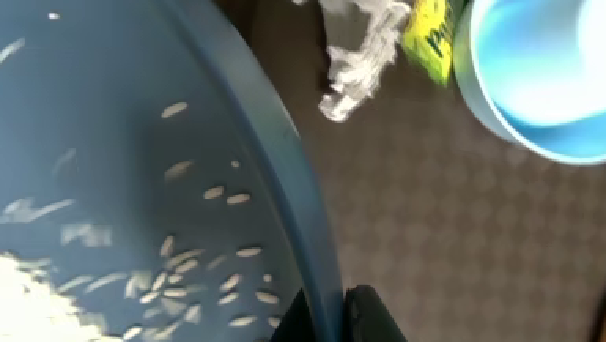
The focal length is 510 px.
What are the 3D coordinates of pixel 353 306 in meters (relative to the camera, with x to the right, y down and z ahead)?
(0.008, 0.021, 0.082)

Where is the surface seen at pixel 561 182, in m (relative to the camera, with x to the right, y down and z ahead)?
(0.154, 0.007, 0.297)

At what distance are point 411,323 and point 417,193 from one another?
0.07 metres

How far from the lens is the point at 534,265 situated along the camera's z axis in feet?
0.96

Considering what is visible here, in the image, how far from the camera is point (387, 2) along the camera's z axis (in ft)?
0.74

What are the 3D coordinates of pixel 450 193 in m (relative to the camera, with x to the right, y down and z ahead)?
(0.083, 0.012, 0.285)

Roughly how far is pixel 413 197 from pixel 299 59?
9.8cm

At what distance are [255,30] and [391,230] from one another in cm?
12.9

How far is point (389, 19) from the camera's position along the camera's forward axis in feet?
0.78

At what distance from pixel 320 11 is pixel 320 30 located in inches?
0.41

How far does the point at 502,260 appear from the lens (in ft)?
0.95

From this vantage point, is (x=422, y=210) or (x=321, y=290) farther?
(x=422, y=210)

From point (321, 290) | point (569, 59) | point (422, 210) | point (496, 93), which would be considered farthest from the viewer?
point (422, 210)

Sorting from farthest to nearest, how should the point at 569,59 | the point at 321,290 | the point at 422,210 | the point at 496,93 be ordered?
the point at 422,210, the point at 496,93, the point at 569,59, the point at 321,290

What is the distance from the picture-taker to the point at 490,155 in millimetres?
290

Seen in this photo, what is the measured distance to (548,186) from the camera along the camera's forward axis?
29.6 cm

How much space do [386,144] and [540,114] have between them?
3.19 inches

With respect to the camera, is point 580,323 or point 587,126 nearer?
point 587,126

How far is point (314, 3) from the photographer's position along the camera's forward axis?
271mm

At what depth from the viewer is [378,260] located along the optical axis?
10.93 inches

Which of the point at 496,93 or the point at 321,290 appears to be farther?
the point at 496,93

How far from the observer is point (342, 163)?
0.28 metres

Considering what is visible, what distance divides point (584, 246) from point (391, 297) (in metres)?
0.12
